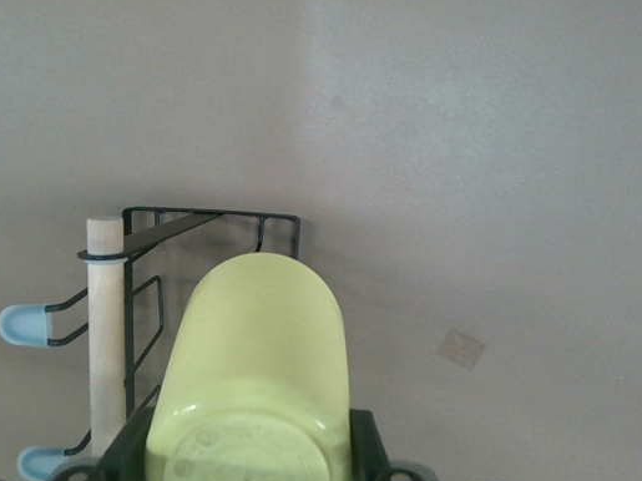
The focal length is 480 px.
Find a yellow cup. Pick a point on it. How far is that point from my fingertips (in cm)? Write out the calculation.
Where the fingertips would meet: pixel (256, 432), depth ~ 16.4 cm
Yellow cup: pixel (248, 439), depth ~ 12.5 cm
Forward = object depth - fingertip depth = 12.5 - 16.4 = -3.9 cm
Right of the fingertips ~ 0.0 cm
Down from the fingertips ~ -1.2 cm
Total distance = sqrt(forward**2 + right**2 + down**2) = sqrt((-3.9)**2 + 0.0**2 + (-1.2)**2) = 4.1 cm
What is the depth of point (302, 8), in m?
0.325
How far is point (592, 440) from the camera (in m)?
0.357
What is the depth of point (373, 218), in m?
0.346
